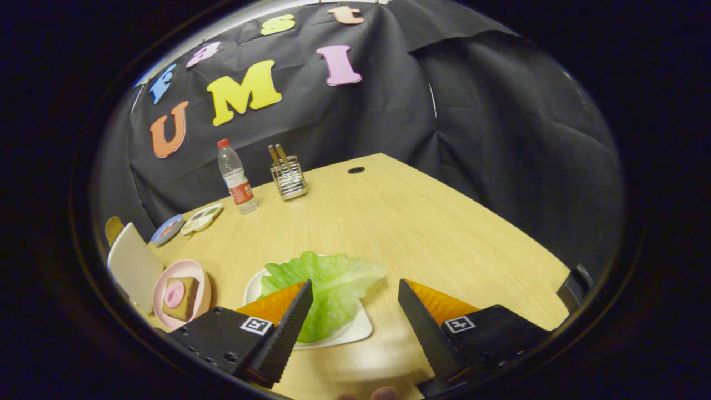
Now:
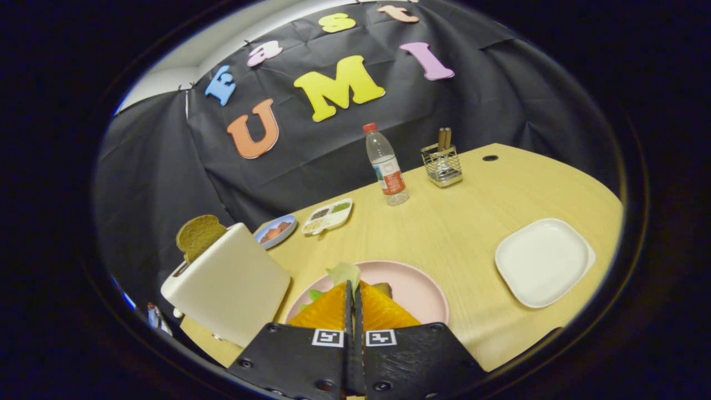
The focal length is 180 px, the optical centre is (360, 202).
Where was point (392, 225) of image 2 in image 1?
[228, 232]
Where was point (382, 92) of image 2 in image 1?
[278, 98]
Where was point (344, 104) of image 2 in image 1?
[241, 110]
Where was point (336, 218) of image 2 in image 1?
[202, 221]
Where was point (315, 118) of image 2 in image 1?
[215, 122]
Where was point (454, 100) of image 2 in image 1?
[353, 106]
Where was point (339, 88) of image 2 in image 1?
[241, 93]
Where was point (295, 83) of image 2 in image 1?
[208, 87]
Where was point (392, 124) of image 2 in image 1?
[279, 130]
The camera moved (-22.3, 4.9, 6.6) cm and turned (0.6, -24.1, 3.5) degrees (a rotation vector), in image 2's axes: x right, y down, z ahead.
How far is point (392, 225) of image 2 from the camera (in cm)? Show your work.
Same point in image 1: (228, 232)
Lens distortion: too large to triangulate
Estimated depth ≈ 38.4 cm
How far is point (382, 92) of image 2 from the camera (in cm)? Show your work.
Same point in image 1: (278, 98)
Lens distortion: too large to triangulate
Estimated depth ≈ 65.5 cm
